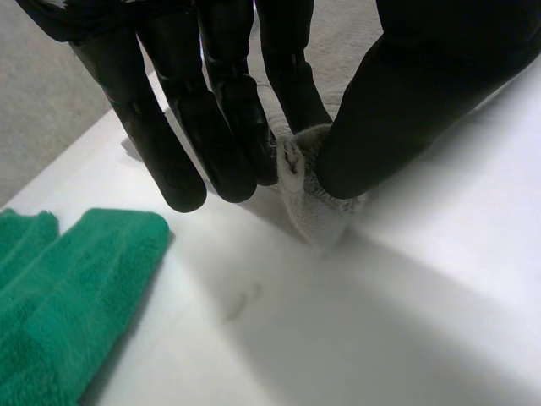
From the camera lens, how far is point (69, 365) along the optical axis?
172mm

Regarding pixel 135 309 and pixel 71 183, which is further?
pixel 71 183

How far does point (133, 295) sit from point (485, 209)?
7.53 inches

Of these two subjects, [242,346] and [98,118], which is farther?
[98,118]

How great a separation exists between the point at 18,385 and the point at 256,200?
16.3 centimetres

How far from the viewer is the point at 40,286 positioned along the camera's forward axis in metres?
0.263

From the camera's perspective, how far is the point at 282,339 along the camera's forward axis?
149mm

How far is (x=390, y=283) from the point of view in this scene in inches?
5.61

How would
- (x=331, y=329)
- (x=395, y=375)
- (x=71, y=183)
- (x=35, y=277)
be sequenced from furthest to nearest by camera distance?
(x=71, y=183)
(x=35, y=277)
(x=331, y=329)
(x=395, y=375)

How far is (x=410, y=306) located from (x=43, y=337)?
20.2 cm

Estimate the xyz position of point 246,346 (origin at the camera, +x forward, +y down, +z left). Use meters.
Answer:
(0.156, 0.066, 0.012)

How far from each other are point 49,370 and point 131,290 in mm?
56

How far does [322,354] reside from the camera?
137mm

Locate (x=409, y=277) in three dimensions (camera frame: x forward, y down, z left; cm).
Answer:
(14.1, 3.0, -5.9)

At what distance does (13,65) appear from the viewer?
52.3 centimetres

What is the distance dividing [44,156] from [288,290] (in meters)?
0.605

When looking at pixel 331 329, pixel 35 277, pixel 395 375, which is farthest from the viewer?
pixel 35 277

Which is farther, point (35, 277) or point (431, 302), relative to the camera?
point (35, 277)

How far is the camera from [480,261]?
0.436 feet

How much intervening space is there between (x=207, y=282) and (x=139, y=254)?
0.168 feet

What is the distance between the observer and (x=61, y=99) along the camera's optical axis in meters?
0.573

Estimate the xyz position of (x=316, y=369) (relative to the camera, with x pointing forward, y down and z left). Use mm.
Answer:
(134, 66, -18)

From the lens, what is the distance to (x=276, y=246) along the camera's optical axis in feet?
0.610
